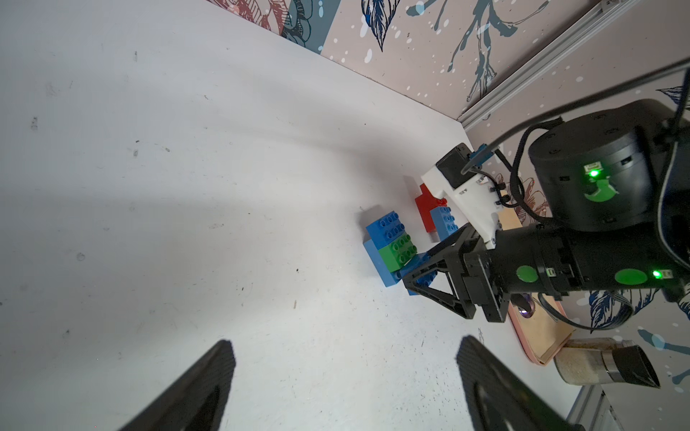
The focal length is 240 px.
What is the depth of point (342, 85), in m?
0.474
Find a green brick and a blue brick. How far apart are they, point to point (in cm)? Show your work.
Green brick: at (399, 252), depth ≈ 31.4 cm
Blue brick: at (386, 228), depth ≈ 32.1 cm
Difference in the image plane ≈ 3.2 cm
Depth difference = 32.1 - 31.4 = 0.7 cm
Straight-line distance = √(difference in the image plane² + depth difference²) = √(3.2² + 0.7²) = 3.3 cm
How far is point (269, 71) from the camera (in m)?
0.371
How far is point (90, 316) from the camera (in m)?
0.165
